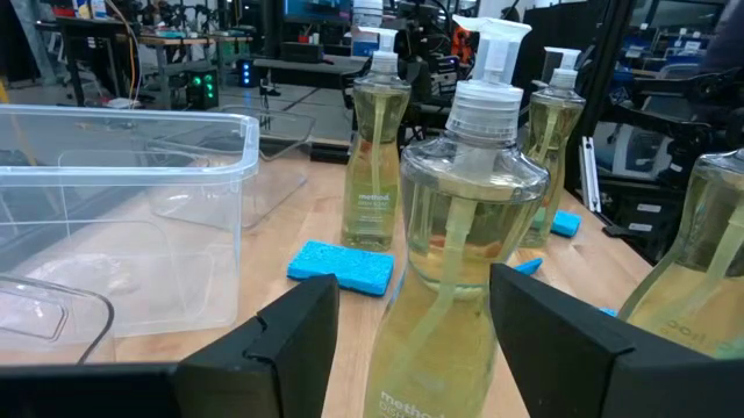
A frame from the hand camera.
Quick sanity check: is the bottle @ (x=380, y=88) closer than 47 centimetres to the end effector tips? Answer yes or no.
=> yes
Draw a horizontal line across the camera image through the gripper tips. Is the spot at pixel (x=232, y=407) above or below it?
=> below
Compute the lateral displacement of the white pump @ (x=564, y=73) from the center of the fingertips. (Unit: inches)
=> right 8.3
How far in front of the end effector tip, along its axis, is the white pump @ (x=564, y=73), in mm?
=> 373
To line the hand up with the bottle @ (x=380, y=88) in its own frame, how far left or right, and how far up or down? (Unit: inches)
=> left 0.2, then up 1.7
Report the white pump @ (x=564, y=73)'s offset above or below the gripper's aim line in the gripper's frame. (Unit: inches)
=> up 2.3
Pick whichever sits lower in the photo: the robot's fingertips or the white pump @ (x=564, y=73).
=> the robot's fingertips
